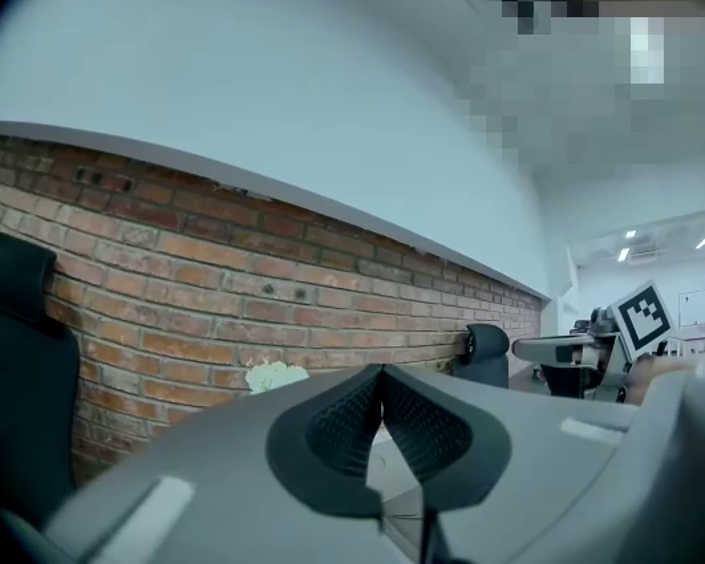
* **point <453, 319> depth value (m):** 0.856
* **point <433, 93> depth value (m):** 0.749
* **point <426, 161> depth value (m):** 0.649
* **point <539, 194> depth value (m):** 1.787
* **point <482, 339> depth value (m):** 0.752
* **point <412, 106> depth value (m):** 0.643
